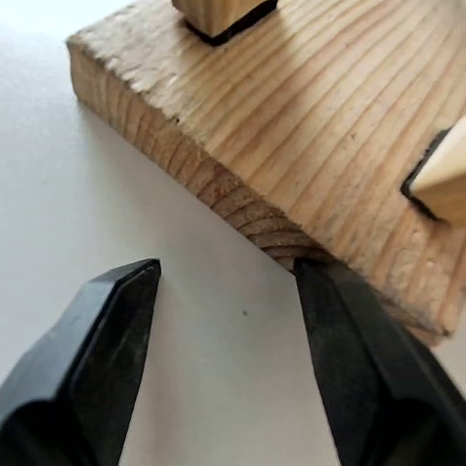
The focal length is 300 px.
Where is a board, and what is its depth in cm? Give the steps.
Pixel: (295, 126)
Edges: (71, 36), (422, 153)
Size in the image = sqrt((422 - 71)^2 + (153 - 36)^2) = 370 px
Physical size ≈ 12.5 cm
Distance = focal length * physical size / size in the image = 300 * 12.5 / 370 = 10.1 cm
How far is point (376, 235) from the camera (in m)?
0.094
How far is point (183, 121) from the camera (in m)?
0.089
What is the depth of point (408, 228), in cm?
9.8
